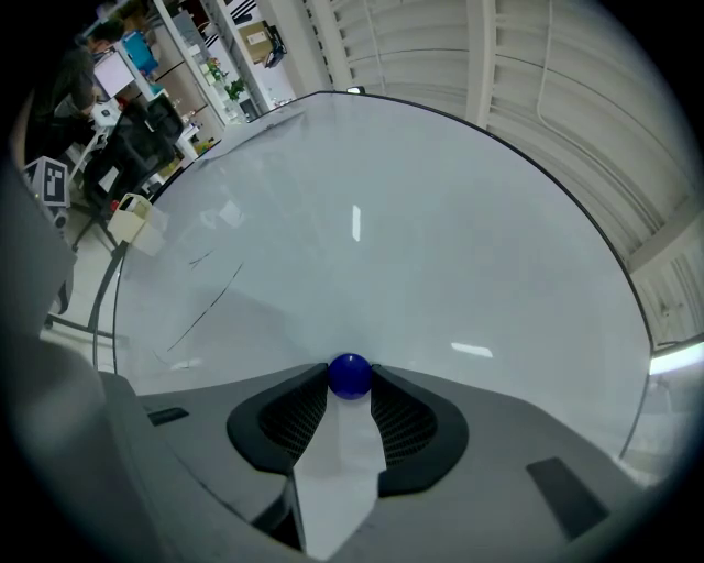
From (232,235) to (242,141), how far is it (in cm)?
36.0

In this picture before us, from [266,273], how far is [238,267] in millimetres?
43

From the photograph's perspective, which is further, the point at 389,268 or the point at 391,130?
the point at 391,130

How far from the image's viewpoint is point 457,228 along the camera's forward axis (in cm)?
14.5

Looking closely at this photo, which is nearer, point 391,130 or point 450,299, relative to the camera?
point 450,299

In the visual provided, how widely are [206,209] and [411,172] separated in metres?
0.333

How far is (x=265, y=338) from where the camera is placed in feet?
0.433

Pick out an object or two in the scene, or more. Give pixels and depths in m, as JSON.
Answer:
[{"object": "blue ball magnet", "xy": [350, 376], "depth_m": 0.096}]

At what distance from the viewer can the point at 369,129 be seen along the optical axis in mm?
239

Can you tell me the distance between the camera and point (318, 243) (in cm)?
15.8

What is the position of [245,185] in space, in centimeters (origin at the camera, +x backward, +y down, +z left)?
(-22.3, -15.5, 17.2)

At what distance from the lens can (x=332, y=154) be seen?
0.216 m

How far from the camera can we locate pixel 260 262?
0.528 ft

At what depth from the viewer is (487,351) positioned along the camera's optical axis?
10.4 cm

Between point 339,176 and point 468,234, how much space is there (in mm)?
166

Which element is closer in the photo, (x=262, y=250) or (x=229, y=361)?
(x=229, y=361)

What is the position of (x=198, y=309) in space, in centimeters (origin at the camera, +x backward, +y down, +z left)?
(-15.3, 3.5, 17.9)

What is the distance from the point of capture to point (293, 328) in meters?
0.132
